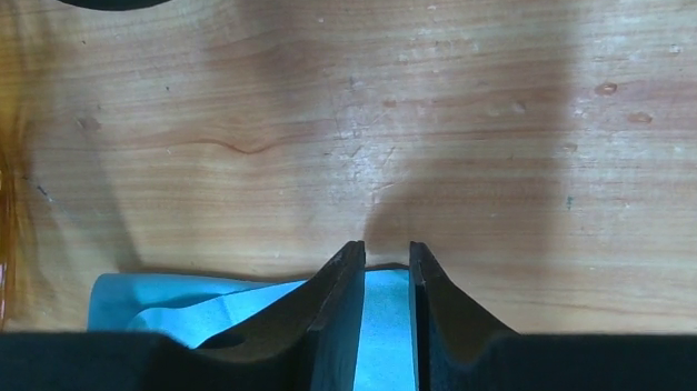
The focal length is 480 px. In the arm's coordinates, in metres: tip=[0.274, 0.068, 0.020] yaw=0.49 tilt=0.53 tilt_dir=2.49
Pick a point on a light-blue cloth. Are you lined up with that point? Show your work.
Light-blue cloth: pixel (181, 306)
Going straight down, the gripper lands at: (390, 246)
Gap right in the image ≈ -0.080 m
Gap up in the image ≈ -0.033 m
Image right, in the arm's axes = (cos(yaw), sin(yaw)) = (cos(0.49), sin(0.49)) = (0.882, 0.471)
Image up, in the arm's axes = (-sin(yaw), cos(yaw)) = (-0.471, 0.882)
Move = gap right × image right + gap up × image up = -0.080 × (0.882, 0.471) + (-0.033) × (-0.471, 0.882) = (-0.055, -0.067) m
New position = tip + move = (0.274, 0.068) + (-0.055, -0.067) = (0.219, 0.001) m
Distance to move = √((-0.055)² + (-0.067)²) = 0.087 m
Lined up (within 0.02 m)? 0.087 ≥ 0.02, so no
